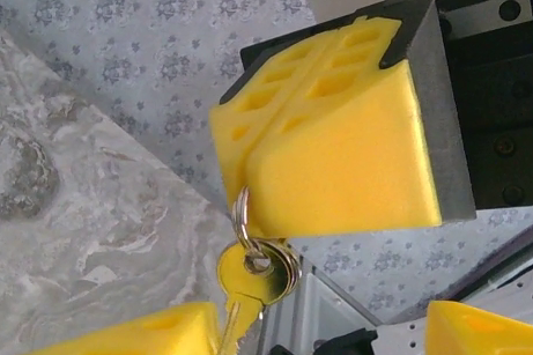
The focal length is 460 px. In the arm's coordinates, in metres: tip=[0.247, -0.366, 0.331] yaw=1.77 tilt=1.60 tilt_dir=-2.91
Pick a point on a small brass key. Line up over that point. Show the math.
Small brass key: pixel (250, 273)
Where the gripper would land: below the picture
Error right in the picture: about -0.019 m
Error up in the picture: about 0.002 m
Picture right, in the arm's axes = (cos(yaw), sin(yaw)) = (cos(1.77), sin(1.77)) = (-0.198, 0.980)
Picture up, in the arm's axes = (-sin(yaw), cos(yaw)) = (-0.980, -0.198)
Move = error right * picture right + error up * picture up = -0.019 * (-0.198, 0.980) + 0.002 * (-0.980, -0.198) = (0.002, -0.019) m
New position = tip + move = (0.247, -0.366) + (0.002, -0.019) = (0.249, -0.385) m
Distance to move = sqrt(0.002^2 + (-0.019)^2) = 0.019 m
Lined up before moving (within 0.02 m)? 0.019 < 0.02, so yes
